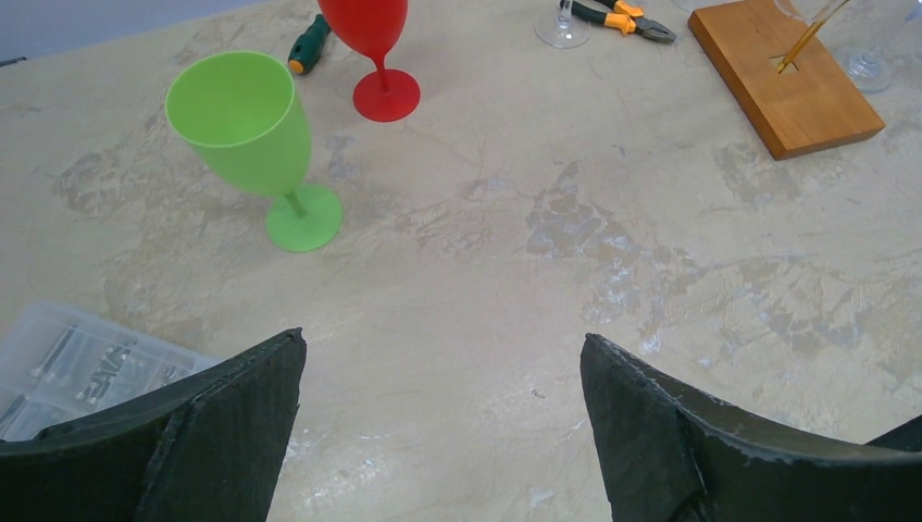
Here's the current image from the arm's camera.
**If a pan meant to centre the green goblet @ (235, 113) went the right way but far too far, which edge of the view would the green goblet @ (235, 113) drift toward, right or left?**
Right.

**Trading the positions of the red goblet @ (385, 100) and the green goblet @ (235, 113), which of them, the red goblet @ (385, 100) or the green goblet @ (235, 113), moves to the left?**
The red goblet.

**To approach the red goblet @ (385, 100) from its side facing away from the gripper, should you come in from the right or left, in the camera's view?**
Left.

